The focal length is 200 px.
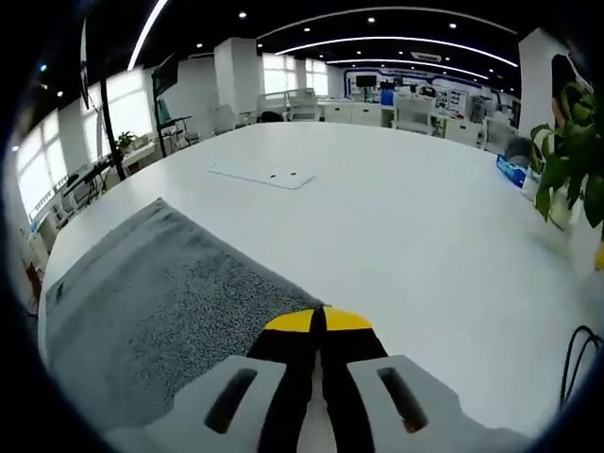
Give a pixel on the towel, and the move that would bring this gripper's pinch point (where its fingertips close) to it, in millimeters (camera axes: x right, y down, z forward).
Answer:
[161,302], offset (-141, 17, -2)

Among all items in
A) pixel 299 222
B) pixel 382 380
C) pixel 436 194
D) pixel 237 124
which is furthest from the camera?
pixel 237 124

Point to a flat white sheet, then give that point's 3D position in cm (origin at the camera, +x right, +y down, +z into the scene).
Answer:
[263, 175], at (-8.3, -7.8, 33.7)

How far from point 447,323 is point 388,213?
0.463 feet

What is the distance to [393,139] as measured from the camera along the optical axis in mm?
535

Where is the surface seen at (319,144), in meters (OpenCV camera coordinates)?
(0.021, -0.190, 0.483)

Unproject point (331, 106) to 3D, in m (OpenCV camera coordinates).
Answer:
(0.277, -1.541, 2.391)

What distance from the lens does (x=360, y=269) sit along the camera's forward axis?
157mm

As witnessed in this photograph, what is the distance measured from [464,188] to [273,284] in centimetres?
33.4

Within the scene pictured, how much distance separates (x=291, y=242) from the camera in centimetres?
19.1

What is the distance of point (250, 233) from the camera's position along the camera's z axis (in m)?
0.204

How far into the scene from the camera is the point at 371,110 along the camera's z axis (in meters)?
2.132

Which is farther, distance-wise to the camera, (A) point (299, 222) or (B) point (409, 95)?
(B) point (409, 95)

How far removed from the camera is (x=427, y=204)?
23.1 cm

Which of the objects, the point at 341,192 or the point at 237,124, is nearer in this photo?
the point at 341,192

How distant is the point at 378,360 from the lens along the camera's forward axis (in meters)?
0.057

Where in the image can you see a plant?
(566, 161)

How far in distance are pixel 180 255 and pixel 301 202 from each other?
6.20 inches

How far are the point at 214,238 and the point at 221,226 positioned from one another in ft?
0.093

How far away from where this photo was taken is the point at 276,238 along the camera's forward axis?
7.72 inches
